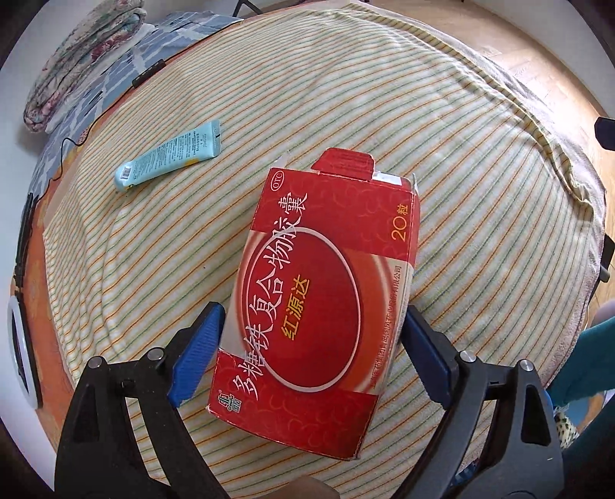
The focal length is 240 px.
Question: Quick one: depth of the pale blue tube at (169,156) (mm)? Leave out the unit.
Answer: 152

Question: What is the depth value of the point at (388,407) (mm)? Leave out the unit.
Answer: 99

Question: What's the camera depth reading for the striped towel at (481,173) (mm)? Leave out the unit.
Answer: 129

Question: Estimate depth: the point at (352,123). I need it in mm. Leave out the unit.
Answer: 150

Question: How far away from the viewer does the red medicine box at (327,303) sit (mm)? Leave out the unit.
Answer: 96

